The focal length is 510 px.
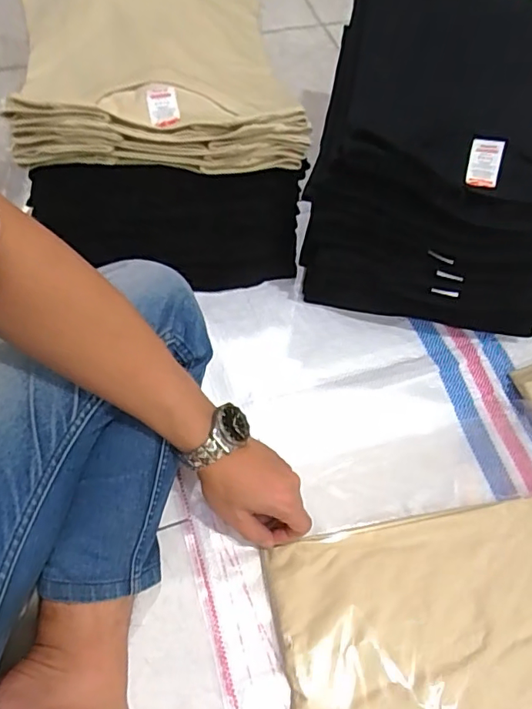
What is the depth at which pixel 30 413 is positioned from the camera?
0.41m

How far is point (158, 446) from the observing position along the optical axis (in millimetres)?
444

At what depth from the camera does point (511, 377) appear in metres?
0.60

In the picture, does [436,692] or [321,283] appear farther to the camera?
[321,283]

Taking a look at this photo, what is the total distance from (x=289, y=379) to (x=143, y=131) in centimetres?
28.6

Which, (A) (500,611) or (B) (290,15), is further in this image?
(B) (290,15)

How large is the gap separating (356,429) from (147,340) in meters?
0.28

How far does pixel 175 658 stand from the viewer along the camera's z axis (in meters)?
0.43

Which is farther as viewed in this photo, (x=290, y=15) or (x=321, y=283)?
(x=290, y=15)

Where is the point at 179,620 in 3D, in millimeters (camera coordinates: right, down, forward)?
(-84, 257, 453)

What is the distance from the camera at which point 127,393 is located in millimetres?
406

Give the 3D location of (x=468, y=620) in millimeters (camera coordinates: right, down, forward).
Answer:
(195, 256, 444)

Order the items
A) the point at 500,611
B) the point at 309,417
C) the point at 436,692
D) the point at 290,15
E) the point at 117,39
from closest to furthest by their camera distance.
1. the point at 436,692
2. the point at 500,611
3. the point at 309,417
4. the point at 117,39
5. the point at 290,15

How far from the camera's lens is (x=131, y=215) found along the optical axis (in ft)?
1.97

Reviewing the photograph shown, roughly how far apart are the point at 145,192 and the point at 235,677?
0.49 metres

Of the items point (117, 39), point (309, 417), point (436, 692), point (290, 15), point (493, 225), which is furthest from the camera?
point (290, 15)

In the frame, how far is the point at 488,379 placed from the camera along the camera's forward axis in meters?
0.62

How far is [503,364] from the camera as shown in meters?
0.63

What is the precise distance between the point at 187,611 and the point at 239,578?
5.9cm

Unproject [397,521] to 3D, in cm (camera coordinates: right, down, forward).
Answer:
(13.7, 17.6, 50.3)

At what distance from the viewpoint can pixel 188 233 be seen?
24.20 inches

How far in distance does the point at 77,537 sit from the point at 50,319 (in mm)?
190

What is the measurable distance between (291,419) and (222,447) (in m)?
0.17
